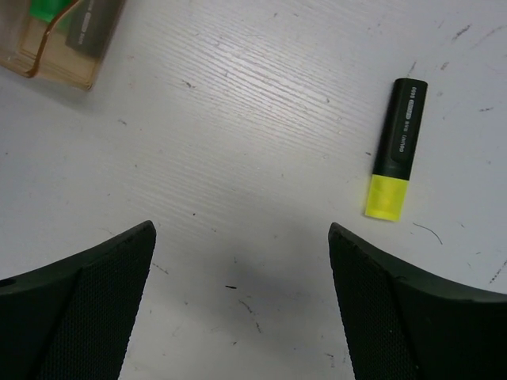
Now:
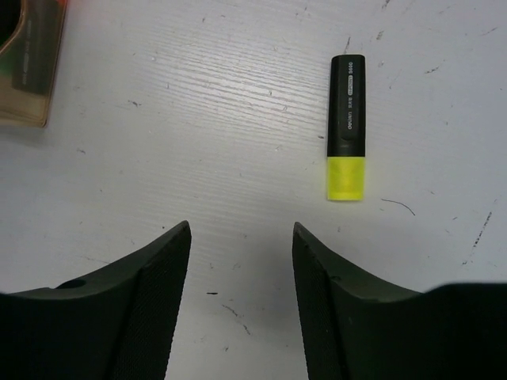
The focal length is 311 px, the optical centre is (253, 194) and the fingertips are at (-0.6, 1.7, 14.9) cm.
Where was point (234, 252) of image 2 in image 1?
[261, 249]
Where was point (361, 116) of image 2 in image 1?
[414, 141]
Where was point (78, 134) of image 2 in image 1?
[123, 105]
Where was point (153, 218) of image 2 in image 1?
[184, 203]
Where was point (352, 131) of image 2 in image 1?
[403, 154]
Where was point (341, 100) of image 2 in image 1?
[398, 122]
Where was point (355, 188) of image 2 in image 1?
[393, 209]
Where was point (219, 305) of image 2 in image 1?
[236, 299]
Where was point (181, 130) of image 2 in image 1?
[230, 120]
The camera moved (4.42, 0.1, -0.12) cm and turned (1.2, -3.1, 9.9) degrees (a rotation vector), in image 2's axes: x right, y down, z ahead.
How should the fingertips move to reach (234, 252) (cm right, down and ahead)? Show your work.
Match in image 1: (261, 249)
Lens distortion: small
Without the rotation = (261, 249) rotated by (-1.2, 3.1, -9.9) degrees = (288, 252)
Parallax in x = 288 - 234 = 54 px
Pixels from centre = 288 - 253 = 35 px
Depth = (focal length · move right - pixels from centre · move ahead) / parallax = (311 · 4.42 - 35 · (-0.12)) / 54 = (1374.62 - (-4.2)) / 54 = 1378.82 / 54 = 25.5 cm
Right of the camera = (x - centre x) · depth / focal length = (234 - 253) · 25.5 / 311 = -1.6 cm
Down from the camera = (y - centre y) · depth / focal length = (252 - 194) · 25.5 / 311 = 4.8 cm
From the fingertips = (right, down, depth) - fingertips = (-1.6, 4.8, 25.5) - (-0.6, 1.7, 14.9) = (-1.0, 3.1, 10.6) cm
Is that point where the fingertips would close? no
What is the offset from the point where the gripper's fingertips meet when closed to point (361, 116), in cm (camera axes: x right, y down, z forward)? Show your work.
Match in image 1: (414, 141)
Lens distortion: small
Without the rotation = (414, 141) rotated by (-1.2, 3.1, -9.9) degrees = (424, 117)
Parallax in x = 424 - 361 = 63 px
Pixels from centre = 424 - 253 = 171 px
Depth = (focal length · move right - pixels from centre · move ahead) / parallax = (311 · 4.42 - 171 · (-0.12)) / 63 = (1374.62 - (-20.52)) / 63 = 1395.14 / 63 = 22.1 cm
Right of the camera = (x - centre x) · depth / focal length = (361 - 253) · 22.1 / 311 = 7.7 cm
Down from the camera = (y - centre y) · depth / focal length = (116 - 194) · 22.1 / 311 = -5.5 cm
From the fingertips = (right, down, depth) - fingertips = (7.7, -5.5, 22.1) - (-0.6, 1.7, 14.9) = (8.3, -7.2, 7.2) cm
Is that point where the fingertips would close? no
